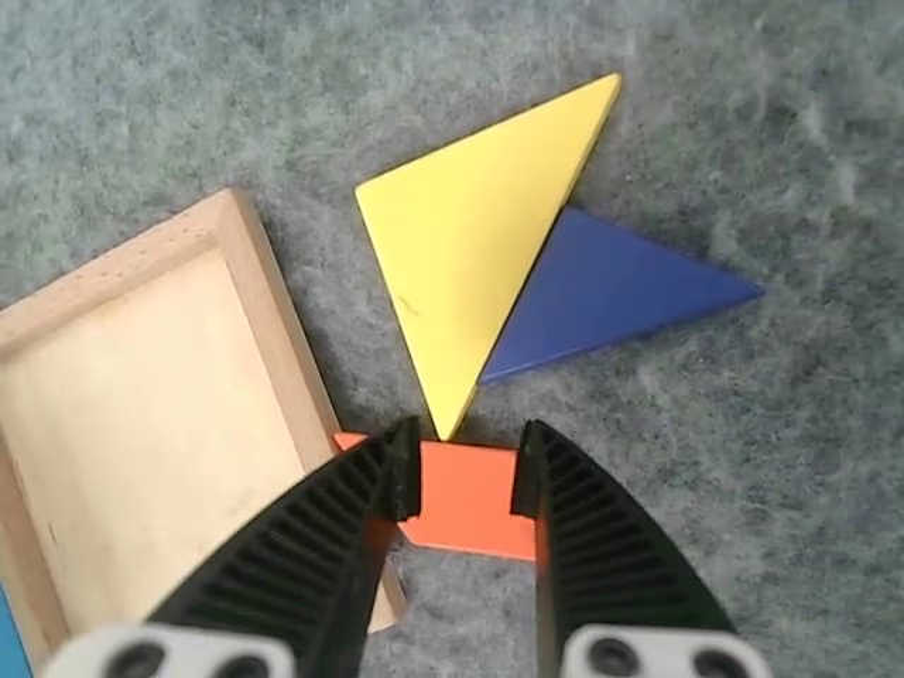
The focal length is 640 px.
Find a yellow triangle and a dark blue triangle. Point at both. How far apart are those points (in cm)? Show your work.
Yellow triangle: at (475, 239), depth ~ 15.6 cm
Dark blue triangle: at (609, 288), depth ~ 14.7 cm
Gap across the image ~ 3.3 cm
Depth gap = 15.6 - 14.7 = 0.9 cm
Straight-line distance = sqrt(gap across the image**2 + depth gap**2) = sqrt(3.3**2 + 0.9**2) = 3.4 cm
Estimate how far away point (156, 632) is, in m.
0.072
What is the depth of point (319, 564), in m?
0.089
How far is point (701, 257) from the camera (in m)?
0.149
